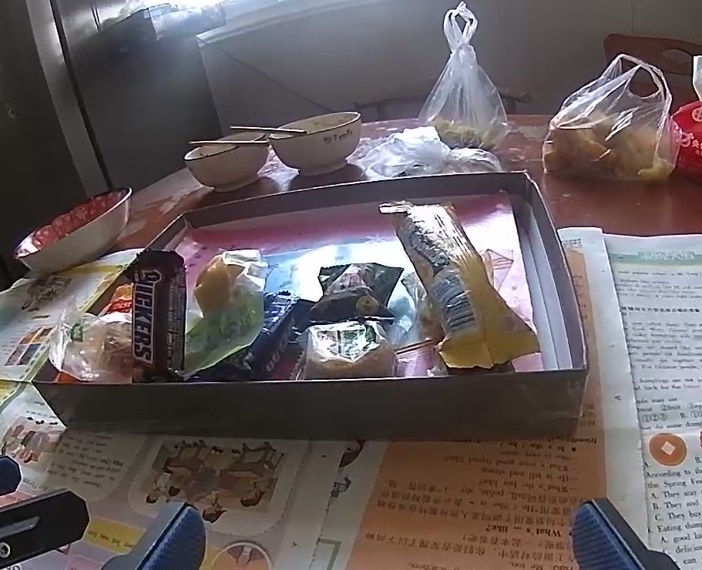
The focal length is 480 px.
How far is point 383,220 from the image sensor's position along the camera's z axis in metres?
0.38

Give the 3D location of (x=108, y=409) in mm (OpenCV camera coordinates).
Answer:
(-136, 63, 231)

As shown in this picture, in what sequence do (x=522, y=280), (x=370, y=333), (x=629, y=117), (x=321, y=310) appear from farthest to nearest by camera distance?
1. (x=629, y=117)
2. (x=522, y=280)
3. (x=321, y=310)
4. (x=370, y=333)

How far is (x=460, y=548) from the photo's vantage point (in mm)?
151

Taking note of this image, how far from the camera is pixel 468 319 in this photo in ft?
0.58

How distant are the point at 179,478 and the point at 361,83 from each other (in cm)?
132.1

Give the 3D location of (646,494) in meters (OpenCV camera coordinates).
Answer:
(0.118, 0.079, 0.148)

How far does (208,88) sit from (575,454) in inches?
58.54

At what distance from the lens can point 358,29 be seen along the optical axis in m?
1.24

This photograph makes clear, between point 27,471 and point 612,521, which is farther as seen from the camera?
point 27,471

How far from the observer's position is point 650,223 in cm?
33.2

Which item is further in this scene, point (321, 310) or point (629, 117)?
point (629, 117)

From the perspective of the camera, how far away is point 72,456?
23.5 cm

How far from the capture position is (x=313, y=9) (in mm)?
1228

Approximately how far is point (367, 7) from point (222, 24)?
40.6 centimetres

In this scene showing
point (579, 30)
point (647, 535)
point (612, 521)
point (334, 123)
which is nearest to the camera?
point (612, 521)

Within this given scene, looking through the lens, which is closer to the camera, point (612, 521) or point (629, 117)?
point (612, 521)

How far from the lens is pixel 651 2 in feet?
3.20

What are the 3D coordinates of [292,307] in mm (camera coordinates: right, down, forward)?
(-31, 12, 250)

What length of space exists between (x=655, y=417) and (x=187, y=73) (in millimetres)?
1426

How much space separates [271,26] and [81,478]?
4.542 feet

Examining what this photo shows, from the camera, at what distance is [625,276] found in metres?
0.27

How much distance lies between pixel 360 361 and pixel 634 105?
40.0 cm
